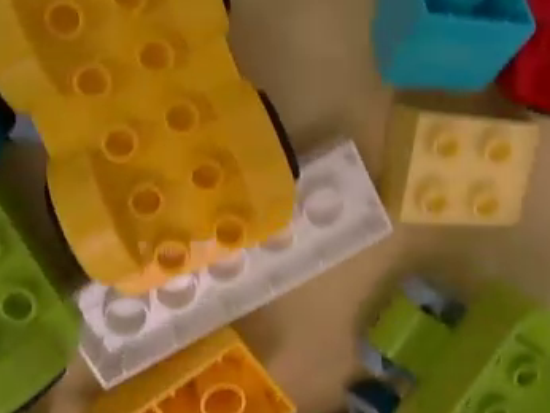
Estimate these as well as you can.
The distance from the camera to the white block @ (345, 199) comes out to 7in.
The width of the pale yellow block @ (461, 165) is 2in.
